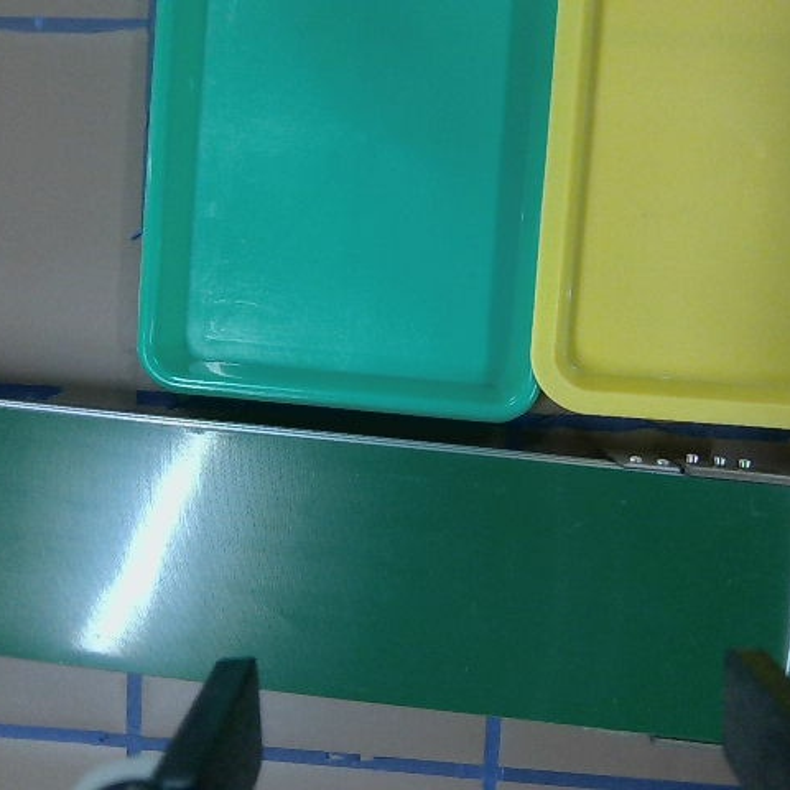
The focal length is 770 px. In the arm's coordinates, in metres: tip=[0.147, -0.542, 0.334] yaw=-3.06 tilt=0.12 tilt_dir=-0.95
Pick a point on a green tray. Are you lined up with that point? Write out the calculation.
Green tray: at (348, 148)
Where the gripper would land: (482, 492)
Gap right in the image ≈ -0.079 m
Gap up in the image ≈ 0.210 m
Image right, in the arm's axes = (cos(yaw), sin(yaw)) = (cos(-3.06), sin(-3.06)) = (-0.997, -0.082)
Image up, in the arm's axes = (-sin(yaw), cos(yaw)) = (0.082, -0.997)
Move = gap right · image right + gap up · image up = -0.079 · (-0.997, -0.082) + 0.210 · (0.082, -0.997) = (0.096, -0.203) m
Target = tip + move = (0.147, -0.542) + (0.096, -0.203) = (0.243, -0.745) m
Length of the move = √(0.096² + (-0.203)²) = 0.225 m
Lined up (within 0.02 m)? 0.225 ≥ 0.02, so no
